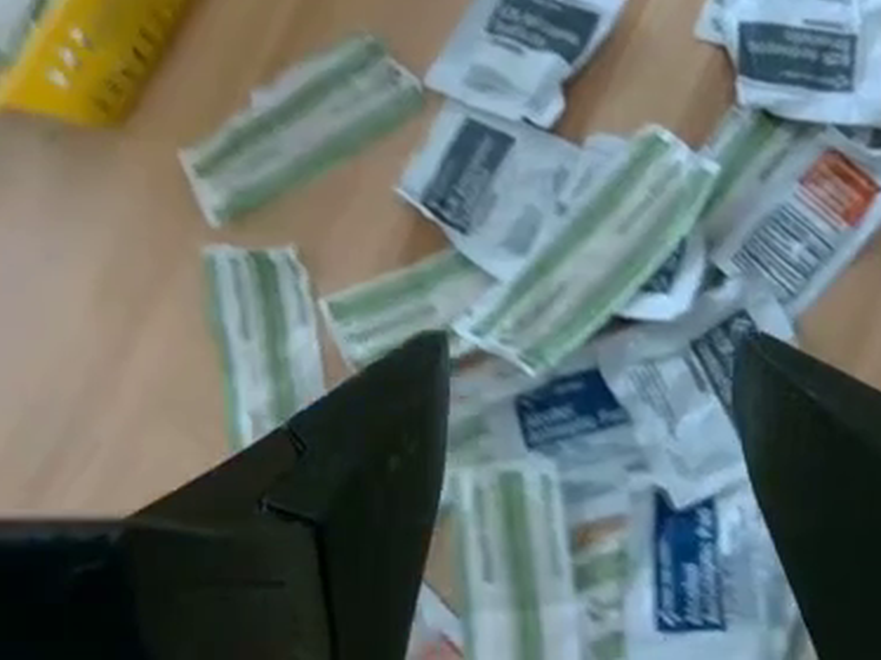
If the camera panned right, would the yellow bin at (x=109, y=20)'s distance from the centre of the view grow? yes
Do you disagree or agree: the gripper isn't to the right of the green-and-white strip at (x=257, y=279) in the wrist camera image. disagree
Would pushing the green-and-white strip toward the gripper mean moving it rightward in the camera's view? yes
